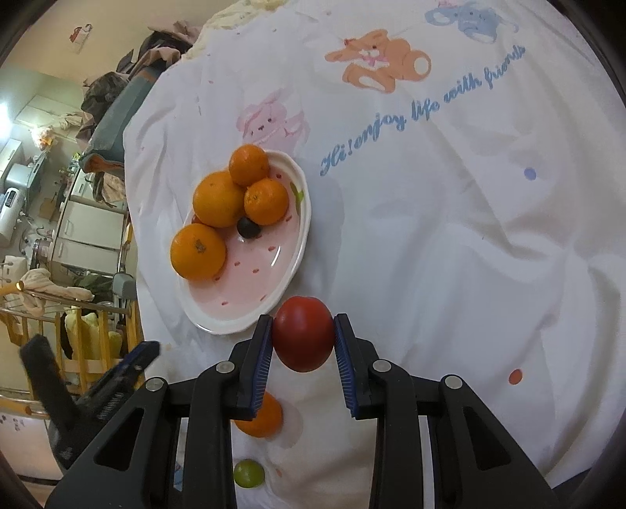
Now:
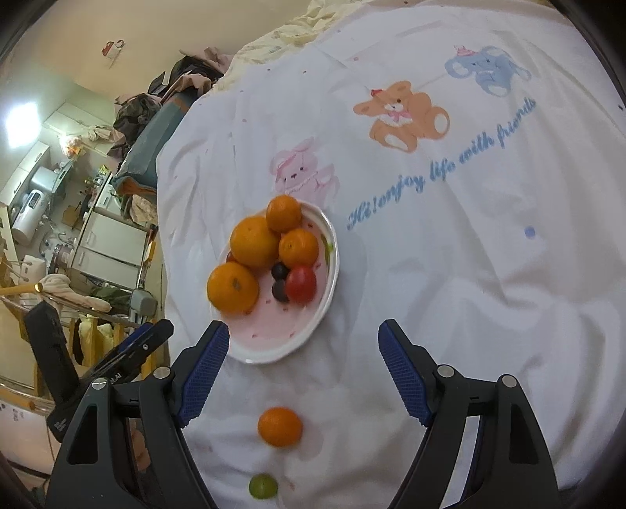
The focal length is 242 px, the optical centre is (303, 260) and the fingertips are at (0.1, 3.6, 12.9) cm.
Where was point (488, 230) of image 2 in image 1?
[483, 169]
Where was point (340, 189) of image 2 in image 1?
[310, 134]
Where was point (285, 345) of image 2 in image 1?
[255, 310]
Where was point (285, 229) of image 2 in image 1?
[251, 181]
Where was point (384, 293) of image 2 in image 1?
[365, 240]
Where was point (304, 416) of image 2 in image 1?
[283, 392]
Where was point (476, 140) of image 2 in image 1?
[462, 81]
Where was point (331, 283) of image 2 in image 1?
[302, 235]
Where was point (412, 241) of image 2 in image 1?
[395, 181]
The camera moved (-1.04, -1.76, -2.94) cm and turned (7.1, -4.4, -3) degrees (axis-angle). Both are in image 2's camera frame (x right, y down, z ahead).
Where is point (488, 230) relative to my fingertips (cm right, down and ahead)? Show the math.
Same point in image 1: (483, 169)
Lens distortion: too large to triangulate
Depth ≈ 15.4 cm
Right of the camera ≈ 15.1 cm
Down from the camera ≈ -2.5 cm
From the fingertips = (right, down, depth) − fingertips = (15.1, -2.5, 15.4) − (0.1, 3.6, 12.9) = (15.0, -6.1, 2.5) cm
Between the fingers? no
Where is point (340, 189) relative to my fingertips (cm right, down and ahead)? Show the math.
Same point in image 1: (310, 134)
Lens distortion: too large to triangulate
Depth ≈ 26.4 cm
Right of the camera ≈ 4.2 cm
Down from the camera ≈ -8.1 cm
From the fingertips = (right, down, depth) − fingertips = (4.2, -8.1, 26.4) − (0.1, 3.6, 12.9) = (4.1, -11.7, 13.5) cm
Between the fingers? no
